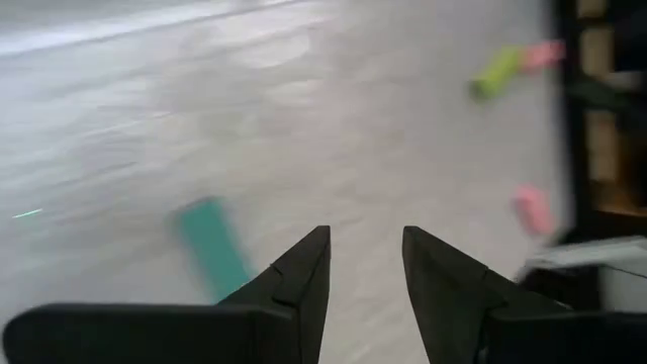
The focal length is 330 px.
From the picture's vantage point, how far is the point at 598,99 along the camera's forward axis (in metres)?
0.469

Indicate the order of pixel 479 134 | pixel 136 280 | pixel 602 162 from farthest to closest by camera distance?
pixel 602 162, pixel 479 134, pixel 136 280

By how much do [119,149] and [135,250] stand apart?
0.057 meters

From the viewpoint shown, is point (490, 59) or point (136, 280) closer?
point (136, 280)

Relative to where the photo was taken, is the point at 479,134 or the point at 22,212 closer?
the point at 22,212

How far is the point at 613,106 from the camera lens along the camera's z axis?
465 millimetres

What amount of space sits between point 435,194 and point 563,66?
0.318 metres

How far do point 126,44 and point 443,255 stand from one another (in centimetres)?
18.8

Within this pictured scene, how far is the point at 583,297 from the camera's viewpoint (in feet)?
1.826

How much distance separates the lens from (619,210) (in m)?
0.488

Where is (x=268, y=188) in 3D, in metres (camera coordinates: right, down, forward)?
(-0.040, 0.002, 0.225)

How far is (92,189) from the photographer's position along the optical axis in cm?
16.9

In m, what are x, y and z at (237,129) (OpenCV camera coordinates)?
(-0.057, -0.036, 0.210)

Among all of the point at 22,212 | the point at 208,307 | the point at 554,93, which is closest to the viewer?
the point at 208,307

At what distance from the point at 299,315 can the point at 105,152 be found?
0.532 ft

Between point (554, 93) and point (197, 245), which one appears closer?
point (197, 245)

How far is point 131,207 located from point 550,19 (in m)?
0.534

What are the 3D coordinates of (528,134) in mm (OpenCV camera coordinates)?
(265, -67, 426)

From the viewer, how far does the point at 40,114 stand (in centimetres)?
15.6

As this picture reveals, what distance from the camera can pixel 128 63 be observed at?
0.572 feet

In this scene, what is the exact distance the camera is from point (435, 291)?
0.078 m

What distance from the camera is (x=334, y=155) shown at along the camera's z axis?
254 mm

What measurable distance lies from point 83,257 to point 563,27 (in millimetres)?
594
